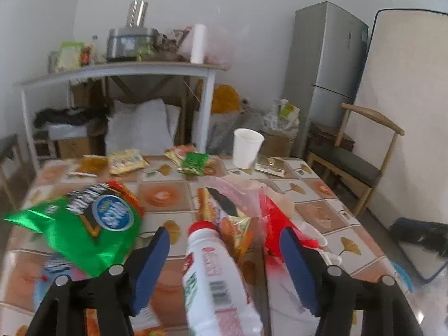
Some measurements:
To drag the fridge near 326,60 toward the middle of the image, which side of it do you hold, right or left?
left
Is the strip of image to the left of the fridge near 326,60 narrower than the strip to its right?
no
In a left-right flipped copy of this picture, which side would the wooden chair near 352,161 be on relative to the white plastic bottle near 219,295, right or left?
left
If the wooden chair near 352,161 and the white paper cup near 247,152 swapped places, which one would move leftward in the picture, the wooden chair near 352,161 or the white paper cup near 247,152?
the wooden chair
If this photo were cut into a left photo and a right photo, which one, right or left, would the crumpled green snack bag near 82,223 mostly be missing from?
right
